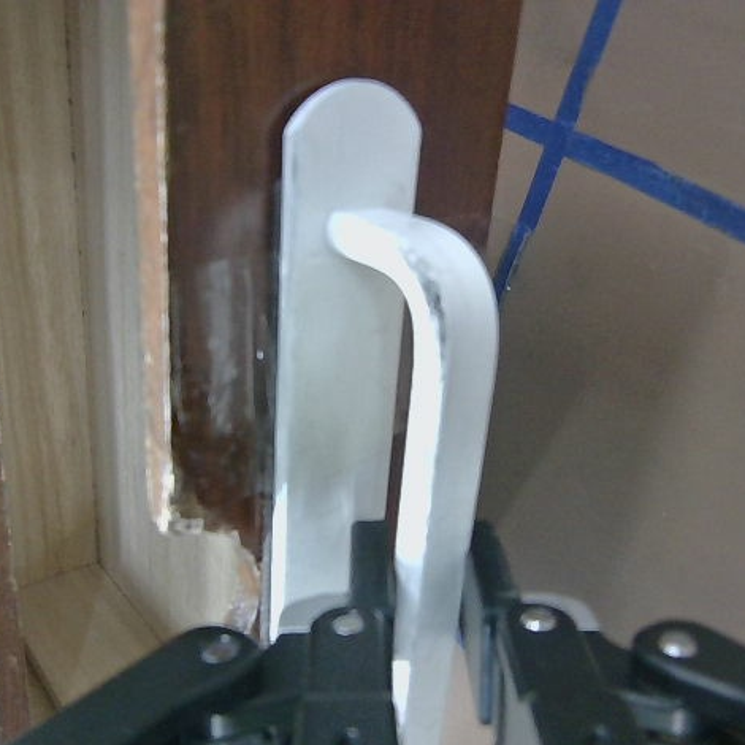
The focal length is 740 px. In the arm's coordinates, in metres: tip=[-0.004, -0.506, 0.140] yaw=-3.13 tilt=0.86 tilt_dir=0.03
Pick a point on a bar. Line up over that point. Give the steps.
Bar: at (446, 412)
Going straight down, the gripper lands at: (735, 429)
Error right in the picture ≈ 0.024 m, after correcting for the viewing angle (in raw pixels, the point is left of the landing spot)
Error up in the picture ≈ 0.041 m
Picture right, in the arm's axes = (cos(yaw), sin(yaw)) = (cos(-3.13), sin(-3.13)) = (-1.000, -0.012)
Picture up, in the arm's axes = (-sin(yaw), cos(yaw)) = (0.012, -1.000)
Move = error right × picture right + error up × picture up = 0.024 × (-1.000, -0.012) + 0.041 × (0.012, -1.000) = (-0.024, -0.041) m
New position = tip + move = (-0.004, -0.506) + (-0.024, -0.041) = (-0.028, -0.547) m
Length of the move = √((-0.024)² + (-0.041)²) = 0.048 m
Lined up to begin with (within 0.02 m)? 0.048 ≥ 0.02, so no
